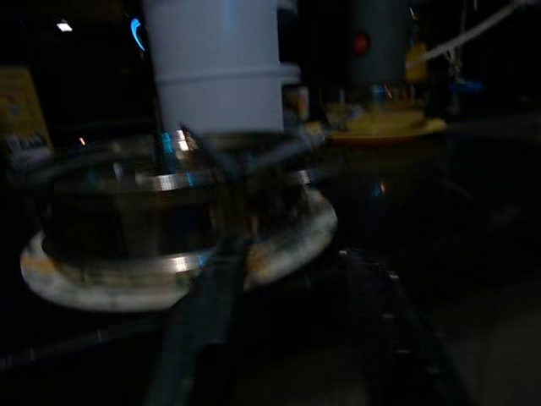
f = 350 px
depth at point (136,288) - 16.0 cm
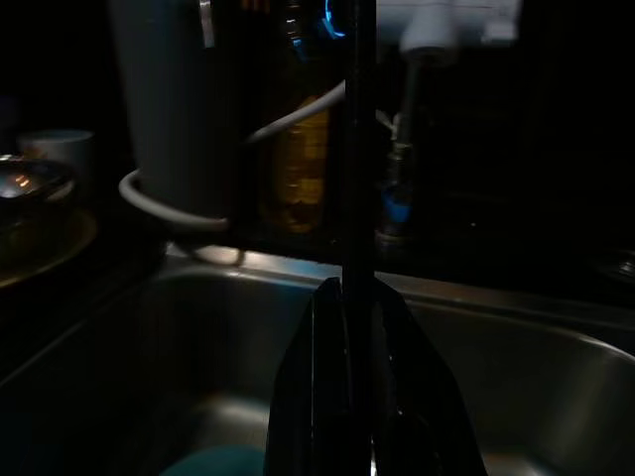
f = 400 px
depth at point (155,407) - 42.4 cm
